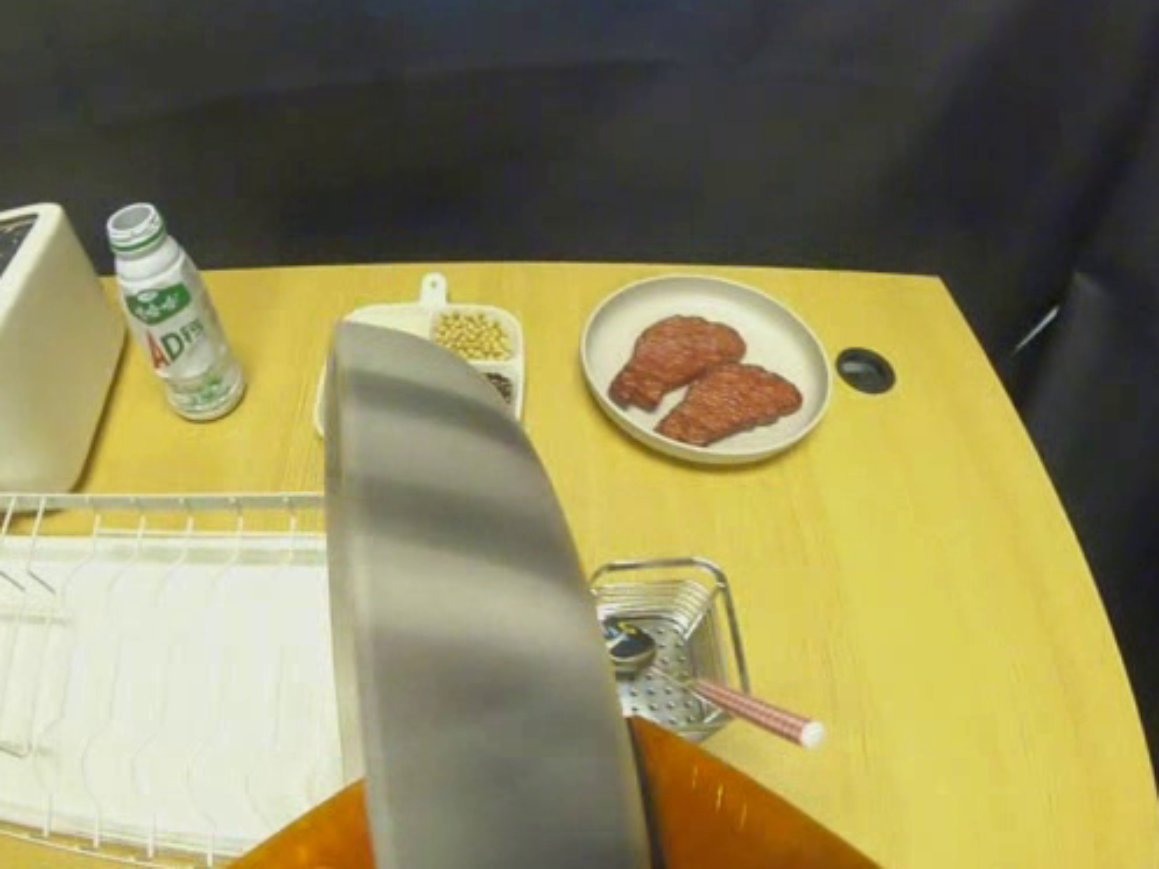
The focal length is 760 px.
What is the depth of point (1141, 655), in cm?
79.3
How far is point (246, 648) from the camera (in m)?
0.428
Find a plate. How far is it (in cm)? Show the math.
Position in the image: (670, 294)
Opposite edges: (584, 370), (831, 370)
Apparent size = 831 − 584 = 247 px
Physical size ≈ 20.5 cm
Depth = focal length × physical size / apparent size = 760 × 20.5 / 247 = 63.1 cm
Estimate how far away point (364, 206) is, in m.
0.709
